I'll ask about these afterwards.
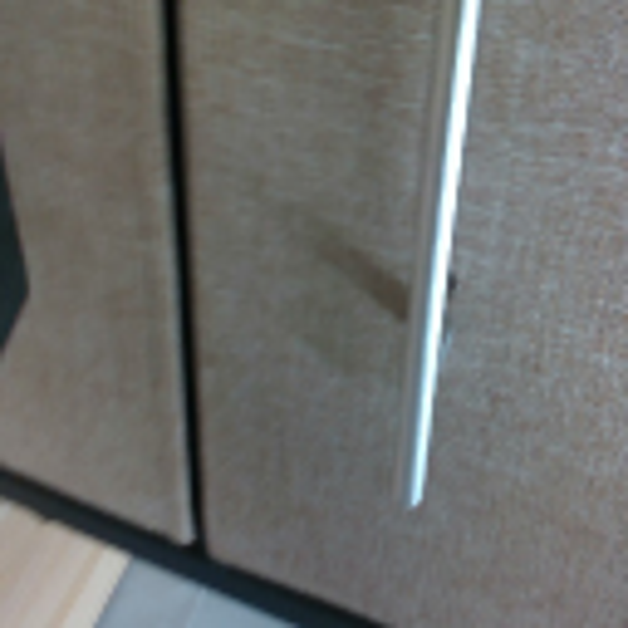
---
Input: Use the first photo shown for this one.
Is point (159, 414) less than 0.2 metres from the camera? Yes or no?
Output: no
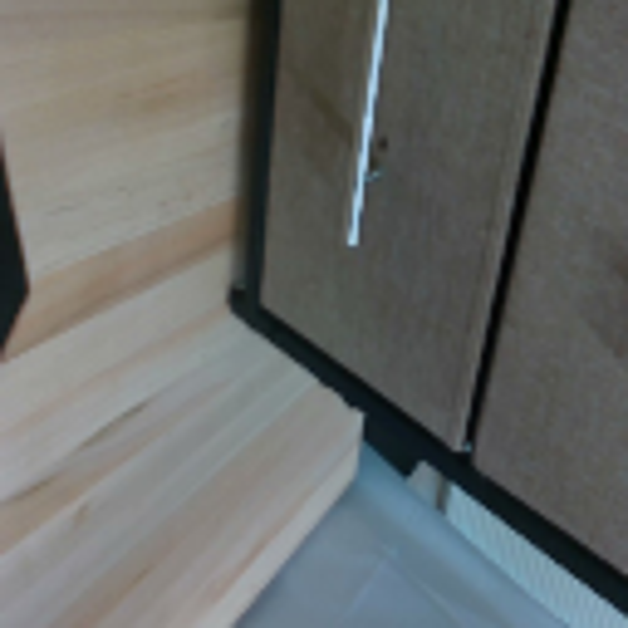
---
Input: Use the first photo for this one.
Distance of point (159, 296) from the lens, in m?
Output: 0.262 metres
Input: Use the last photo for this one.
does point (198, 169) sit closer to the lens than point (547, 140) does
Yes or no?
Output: no
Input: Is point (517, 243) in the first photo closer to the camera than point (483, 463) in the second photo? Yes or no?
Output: yes
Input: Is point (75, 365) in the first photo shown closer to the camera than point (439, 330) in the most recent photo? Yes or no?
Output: yes
